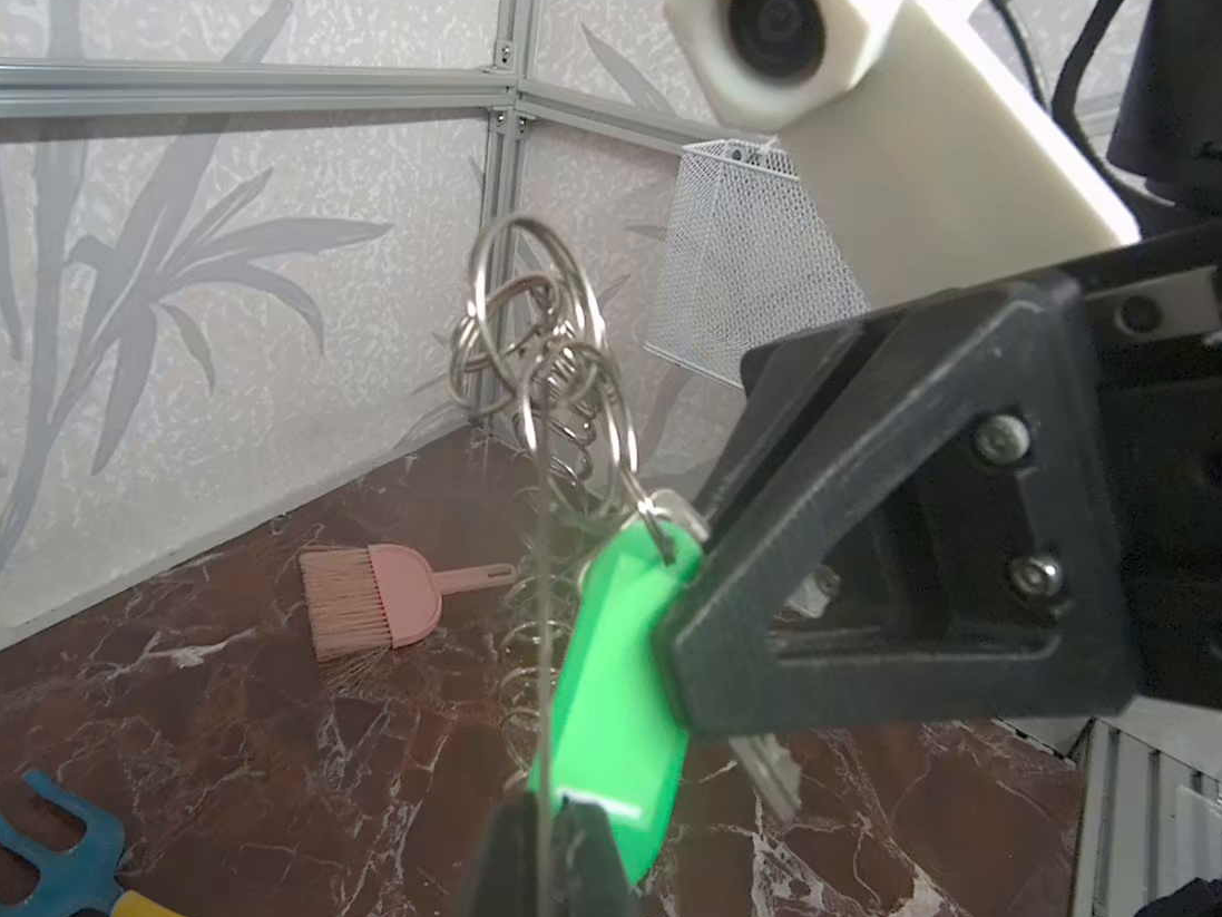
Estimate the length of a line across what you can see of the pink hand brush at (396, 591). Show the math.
Real span ≈ 19.2 cm
Edge pixels: (308, 607), (514, 570)
Span in pixels = √((514 - 308)² + (607 - 570)²) = 209 px
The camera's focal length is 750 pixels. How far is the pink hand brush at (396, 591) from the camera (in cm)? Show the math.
Distance from the camera = focal length × real span / span in pixels = 750 × 19.2 / 209 = 68.9 cm
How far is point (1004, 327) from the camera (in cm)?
11.5
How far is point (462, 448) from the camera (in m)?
0.919
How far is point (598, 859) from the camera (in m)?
0.081
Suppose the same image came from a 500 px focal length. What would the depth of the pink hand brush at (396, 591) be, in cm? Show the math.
Distance from the camera = focal length × real span / span in pixels = 500 × 19.2 / 209 = 45.9 cm
